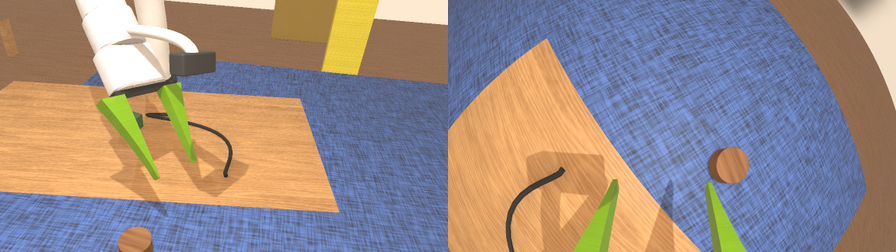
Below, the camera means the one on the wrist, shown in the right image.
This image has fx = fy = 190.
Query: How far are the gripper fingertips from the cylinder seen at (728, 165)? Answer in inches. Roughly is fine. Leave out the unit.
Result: 4
